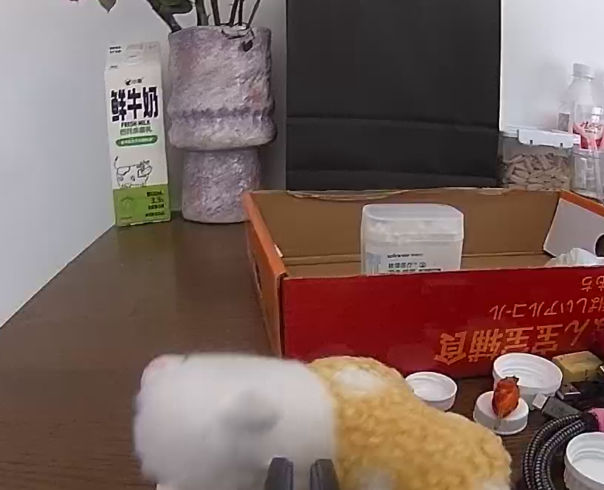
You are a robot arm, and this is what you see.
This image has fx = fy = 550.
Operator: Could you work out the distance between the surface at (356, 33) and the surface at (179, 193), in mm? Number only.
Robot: 309
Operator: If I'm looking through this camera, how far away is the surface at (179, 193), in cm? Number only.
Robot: 72.8
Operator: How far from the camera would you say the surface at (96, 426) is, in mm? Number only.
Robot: 273
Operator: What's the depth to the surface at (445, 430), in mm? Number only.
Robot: 163
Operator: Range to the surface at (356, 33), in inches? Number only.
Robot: 24.4
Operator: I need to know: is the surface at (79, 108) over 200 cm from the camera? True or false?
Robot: False
